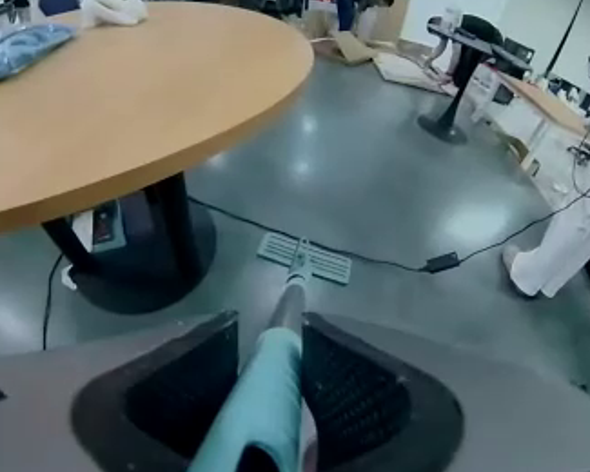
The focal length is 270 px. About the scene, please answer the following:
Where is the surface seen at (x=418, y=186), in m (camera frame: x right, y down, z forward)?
(0.699, -0.263, 1.463)

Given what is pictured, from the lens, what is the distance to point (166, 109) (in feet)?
0.767

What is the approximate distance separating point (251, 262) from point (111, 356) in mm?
951

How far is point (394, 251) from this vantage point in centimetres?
116.1

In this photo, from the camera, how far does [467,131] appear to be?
82.12 inches

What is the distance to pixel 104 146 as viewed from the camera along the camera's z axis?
188 mm

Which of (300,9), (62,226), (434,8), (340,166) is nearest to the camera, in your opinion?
(62,226)

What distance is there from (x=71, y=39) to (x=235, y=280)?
83.8 cm

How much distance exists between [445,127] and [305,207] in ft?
5.042

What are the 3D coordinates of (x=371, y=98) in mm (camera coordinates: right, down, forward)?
(664, -1137, 2088)

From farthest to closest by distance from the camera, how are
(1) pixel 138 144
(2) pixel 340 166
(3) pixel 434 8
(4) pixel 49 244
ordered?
(3) pixel 434 8 → (2) pixel 340 166 → (4) pixel 49 244 → (1) pixel 138 144

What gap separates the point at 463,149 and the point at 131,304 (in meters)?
2.263

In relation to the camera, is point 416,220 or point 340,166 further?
point 340,166

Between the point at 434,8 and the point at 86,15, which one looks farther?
the point at 434,8

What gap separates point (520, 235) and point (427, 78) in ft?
7.236

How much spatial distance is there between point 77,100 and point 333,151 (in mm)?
1423

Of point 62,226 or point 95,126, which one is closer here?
point 95,126

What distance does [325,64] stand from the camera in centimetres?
243.9

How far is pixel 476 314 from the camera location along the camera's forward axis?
1024mm

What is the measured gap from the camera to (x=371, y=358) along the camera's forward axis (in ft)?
0.264

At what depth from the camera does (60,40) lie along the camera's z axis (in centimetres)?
32.7

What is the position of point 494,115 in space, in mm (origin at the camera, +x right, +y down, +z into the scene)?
(2328, -1277, 2568)

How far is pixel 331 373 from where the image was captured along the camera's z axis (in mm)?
97
